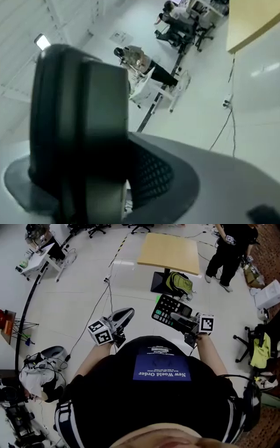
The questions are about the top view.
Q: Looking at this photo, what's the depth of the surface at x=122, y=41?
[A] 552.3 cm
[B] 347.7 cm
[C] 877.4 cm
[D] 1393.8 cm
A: [B] 347.7 cm
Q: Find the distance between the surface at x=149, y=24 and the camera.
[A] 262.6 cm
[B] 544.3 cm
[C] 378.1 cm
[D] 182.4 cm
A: [C] 378.1 cm
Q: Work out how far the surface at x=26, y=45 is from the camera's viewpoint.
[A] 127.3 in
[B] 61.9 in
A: [B] 61.9 in
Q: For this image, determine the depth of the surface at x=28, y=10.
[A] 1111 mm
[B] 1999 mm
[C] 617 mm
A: [A] 1111 mm
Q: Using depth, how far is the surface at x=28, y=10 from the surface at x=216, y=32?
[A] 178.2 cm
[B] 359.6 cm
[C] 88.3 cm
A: [B] 359.6 cm
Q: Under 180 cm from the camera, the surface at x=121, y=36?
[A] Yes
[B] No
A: [B] No
